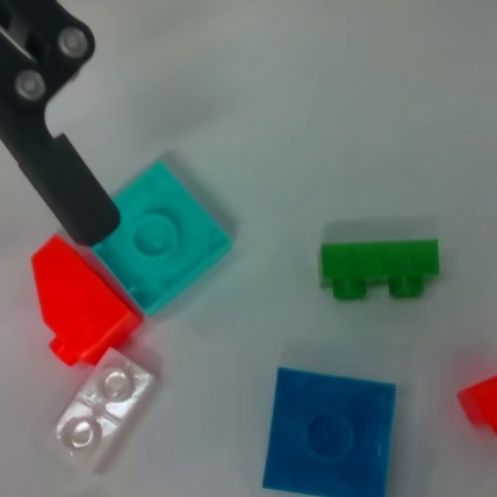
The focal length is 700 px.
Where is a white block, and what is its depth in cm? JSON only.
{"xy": [101, 412], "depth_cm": 18.9}
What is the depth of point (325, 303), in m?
0.203
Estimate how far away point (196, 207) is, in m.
0.199
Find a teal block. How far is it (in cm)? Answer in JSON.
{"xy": [165, 243], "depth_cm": 19.8}
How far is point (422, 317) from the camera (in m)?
0.202
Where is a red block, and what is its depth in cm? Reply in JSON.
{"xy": [88, 318], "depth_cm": 18.9}
